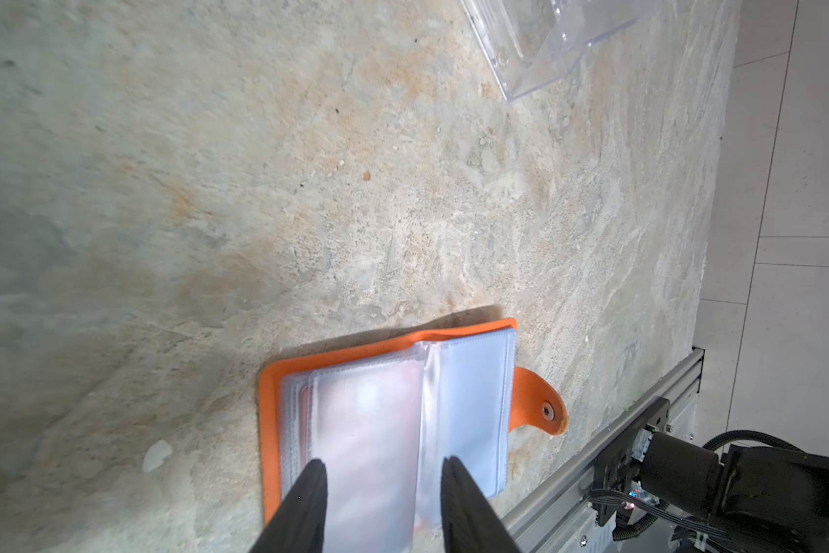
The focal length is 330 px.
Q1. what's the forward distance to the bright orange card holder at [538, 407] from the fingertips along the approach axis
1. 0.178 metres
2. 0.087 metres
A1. 2.

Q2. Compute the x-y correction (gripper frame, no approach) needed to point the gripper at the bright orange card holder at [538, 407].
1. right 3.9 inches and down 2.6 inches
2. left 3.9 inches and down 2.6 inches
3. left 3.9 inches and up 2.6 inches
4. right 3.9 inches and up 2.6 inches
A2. 1.

